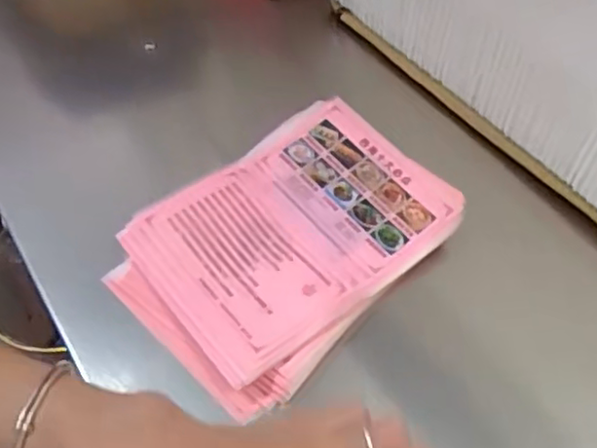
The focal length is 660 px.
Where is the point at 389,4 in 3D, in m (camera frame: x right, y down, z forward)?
(0.066, -0.160, 0.479)

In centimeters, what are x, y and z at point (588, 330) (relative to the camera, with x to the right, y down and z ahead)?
(20.0, 7.3, 44.9)

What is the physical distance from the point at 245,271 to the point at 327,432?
0.109 metres

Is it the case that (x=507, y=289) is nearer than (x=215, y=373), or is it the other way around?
(x=215, y=373)

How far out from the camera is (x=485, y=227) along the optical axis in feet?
1.645

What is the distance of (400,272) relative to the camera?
0.385 m

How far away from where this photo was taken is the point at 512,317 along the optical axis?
0.500 metres

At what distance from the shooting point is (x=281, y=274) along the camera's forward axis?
38.0 centimetres

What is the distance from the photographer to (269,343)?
0.350 m

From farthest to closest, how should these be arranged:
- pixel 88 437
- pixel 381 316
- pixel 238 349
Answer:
pixel 381 316
pixel 238 349
pixel 88 437

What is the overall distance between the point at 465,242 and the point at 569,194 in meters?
0.111

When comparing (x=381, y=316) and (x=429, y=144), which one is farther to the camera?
(x=381, y=316)

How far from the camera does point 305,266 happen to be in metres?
0.386

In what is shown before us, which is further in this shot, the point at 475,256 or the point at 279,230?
the point at 475,256

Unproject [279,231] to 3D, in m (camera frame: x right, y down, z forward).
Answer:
(-0.011, 0.004, 0.400)

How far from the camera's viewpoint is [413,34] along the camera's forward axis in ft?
1.561

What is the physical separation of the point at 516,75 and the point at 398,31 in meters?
0.101

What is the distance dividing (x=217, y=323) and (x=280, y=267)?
5.1 cm

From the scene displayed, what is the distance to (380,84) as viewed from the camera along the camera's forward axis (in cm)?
53.4

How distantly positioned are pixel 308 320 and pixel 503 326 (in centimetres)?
21.5

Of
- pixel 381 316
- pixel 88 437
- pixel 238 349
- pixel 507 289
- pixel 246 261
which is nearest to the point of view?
pixel 88 437

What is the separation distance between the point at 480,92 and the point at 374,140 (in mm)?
85

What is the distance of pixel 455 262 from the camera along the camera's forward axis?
21.04 inches
